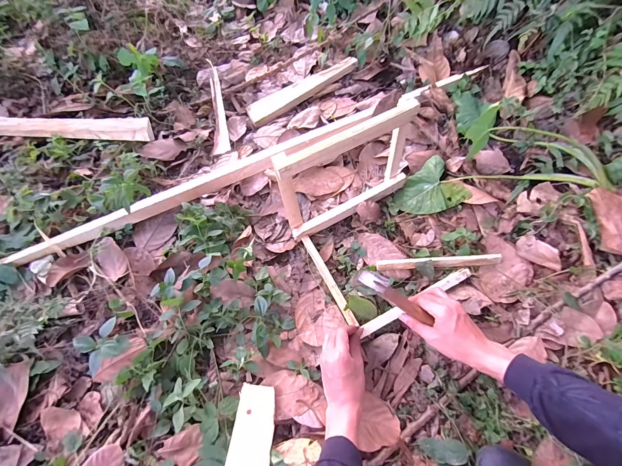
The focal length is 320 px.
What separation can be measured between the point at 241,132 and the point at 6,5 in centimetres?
95.0

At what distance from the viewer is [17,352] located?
0.577 meters

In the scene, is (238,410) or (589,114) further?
(589,114)

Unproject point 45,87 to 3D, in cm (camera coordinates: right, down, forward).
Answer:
(-79.5, -43.6, 94.5)

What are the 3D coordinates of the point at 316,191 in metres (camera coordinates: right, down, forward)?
(0.013, -0.101, 0.761)

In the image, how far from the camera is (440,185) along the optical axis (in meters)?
0.712

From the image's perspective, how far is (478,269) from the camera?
0.623 metres

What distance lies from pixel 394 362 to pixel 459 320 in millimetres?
148

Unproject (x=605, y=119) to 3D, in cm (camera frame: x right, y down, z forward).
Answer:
(59.4, -22.8, 63.7)

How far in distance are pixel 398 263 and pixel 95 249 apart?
0.620 metres

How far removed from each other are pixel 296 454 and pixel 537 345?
17.12 inches

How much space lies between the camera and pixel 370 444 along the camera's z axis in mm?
499

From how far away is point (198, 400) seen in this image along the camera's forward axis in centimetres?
55.1

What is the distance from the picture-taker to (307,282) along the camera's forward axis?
664 mm

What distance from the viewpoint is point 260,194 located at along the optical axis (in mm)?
785

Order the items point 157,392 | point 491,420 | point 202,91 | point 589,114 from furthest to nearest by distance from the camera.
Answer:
point 202,91 → point 589,114 → point 157,392 → point 491,420

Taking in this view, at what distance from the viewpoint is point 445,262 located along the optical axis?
0.623 m

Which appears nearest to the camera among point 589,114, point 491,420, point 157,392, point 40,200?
point 491,420

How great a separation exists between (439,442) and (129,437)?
491 millimetres

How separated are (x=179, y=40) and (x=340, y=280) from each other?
34.82 inches

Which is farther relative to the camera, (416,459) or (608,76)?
(608,76)

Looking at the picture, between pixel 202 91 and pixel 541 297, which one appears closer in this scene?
pixel 541 297

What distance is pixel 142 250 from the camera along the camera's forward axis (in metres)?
0.676
